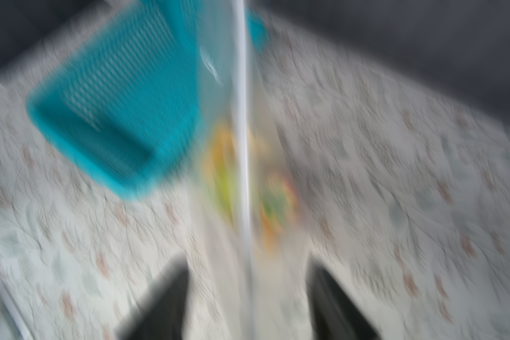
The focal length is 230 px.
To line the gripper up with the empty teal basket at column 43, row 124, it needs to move 0.314 meters to the left.
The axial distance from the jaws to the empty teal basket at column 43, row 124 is 0.267 meters.
